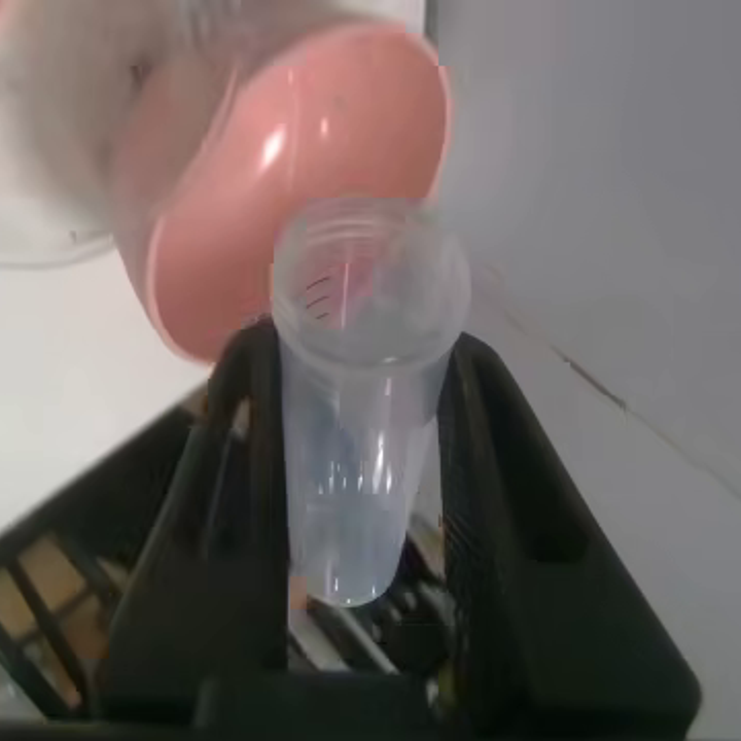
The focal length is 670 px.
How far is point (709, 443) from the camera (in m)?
0.368
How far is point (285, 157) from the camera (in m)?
0.296
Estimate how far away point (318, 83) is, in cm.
27.0
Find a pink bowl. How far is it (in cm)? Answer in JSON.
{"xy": [299, 122], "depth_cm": 28.5}
